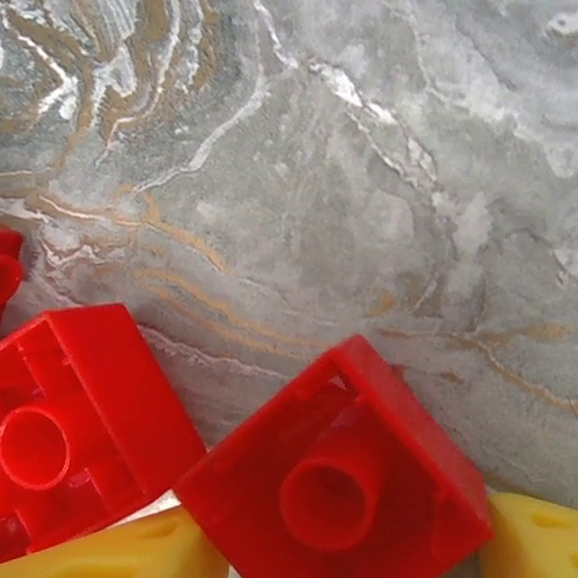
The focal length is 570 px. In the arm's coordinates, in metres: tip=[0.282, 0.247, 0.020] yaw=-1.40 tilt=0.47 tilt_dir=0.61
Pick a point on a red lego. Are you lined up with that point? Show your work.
Red lego: pixel (339, 500)
Spot straight below the gripper: (353, 523)
Offset right in the image ≈ 0.002 m
Offset up in the image ≈ 0.011 m
Image right, in the arm's axes = (cos(yaw), sin(yaw)) = (cos(-1.40), sin(-1.40)) = (0.170, -0.985)
Image up, in the arm's axes = (-sin(yaw), cos(yaw)) = (0.985, 0.170)
Move = offset right × image right + offset up × image up = 0.002 × (0.170, -0.985) + 0.011 × (0.985, 0.170) = (0.011, 0.000) m
Target = tip + move = (0.282, 0.247) + (0.011, 0.000) = (0.293, 0.247) m
Distance to move = √(0.011² + 0.000²) = 0.011 m
Lined up (within 0.02 m)? 0.011 < 0.02, so yes
